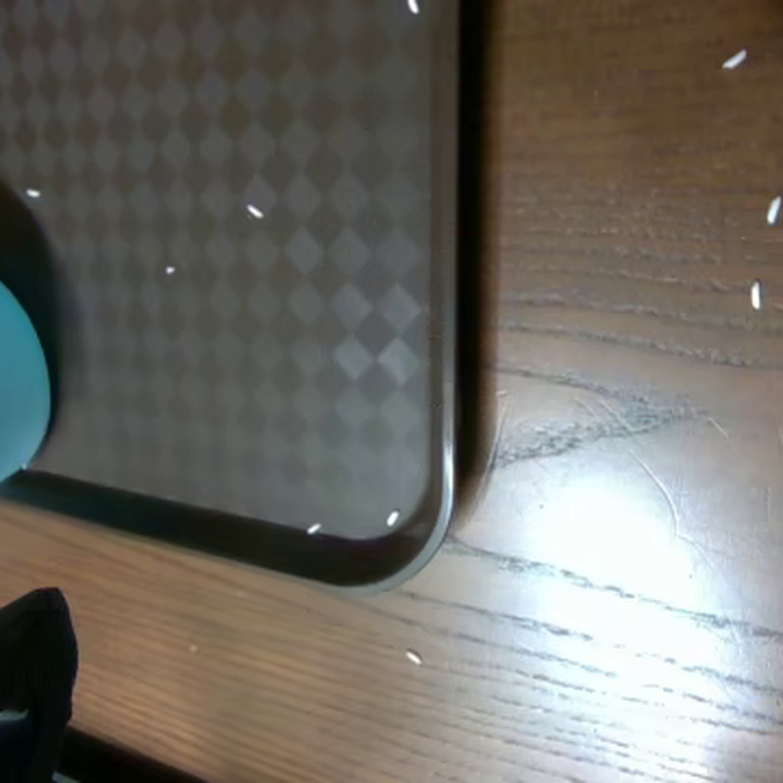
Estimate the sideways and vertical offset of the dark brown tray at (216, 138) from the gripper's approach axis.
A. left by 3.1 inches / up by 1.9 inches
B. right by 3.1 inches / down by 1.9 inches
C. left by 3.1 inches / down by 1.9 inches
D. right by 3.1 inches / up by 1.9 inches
A.
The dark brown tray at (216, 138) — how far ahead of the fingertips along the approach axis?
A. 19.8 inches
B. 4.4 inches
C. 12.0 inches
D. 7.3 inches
D.
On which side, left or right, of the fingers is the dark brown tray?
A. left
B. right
A.
